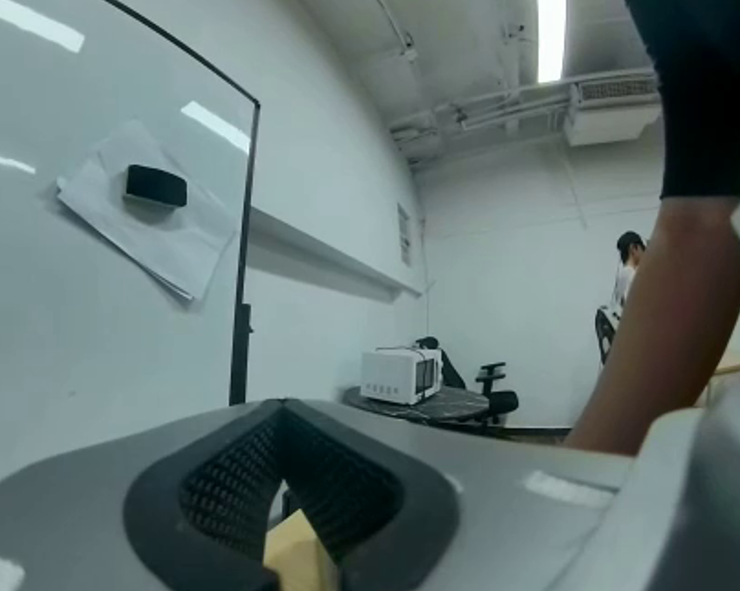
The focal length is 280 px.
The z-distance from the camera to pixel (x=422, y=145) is 128.4 in.
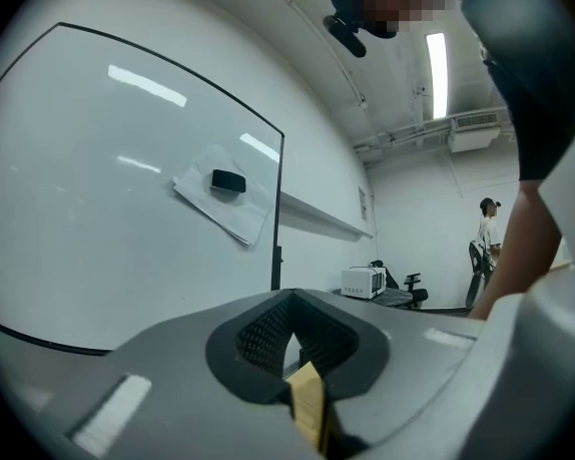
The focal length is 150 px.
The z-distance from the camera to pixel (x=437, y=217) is 84.9 in.
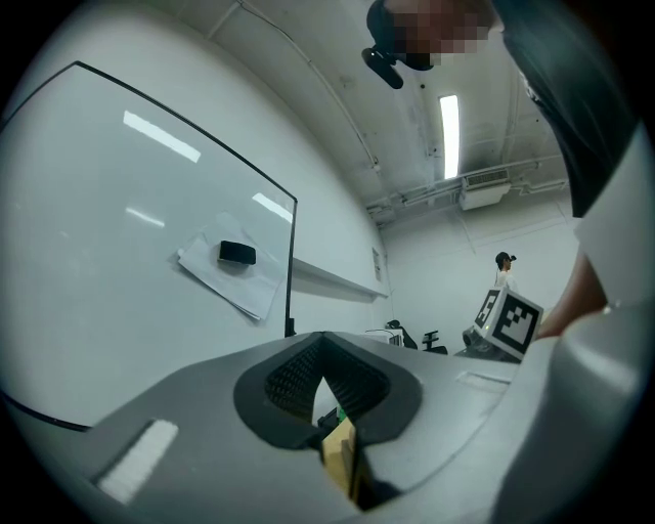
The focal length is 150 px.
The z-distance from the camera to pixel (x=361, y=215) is 104.7 in.
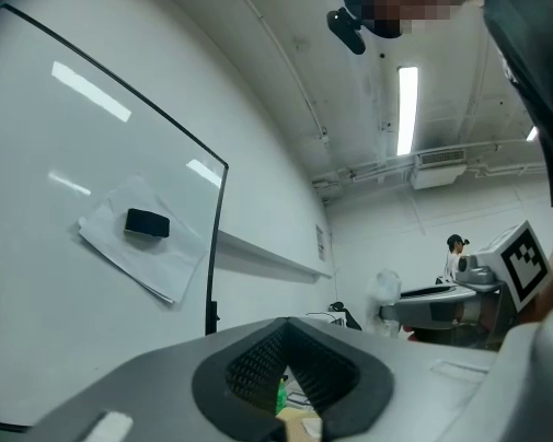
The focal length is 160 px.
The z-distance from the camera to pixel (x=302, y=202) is 92.3 in.
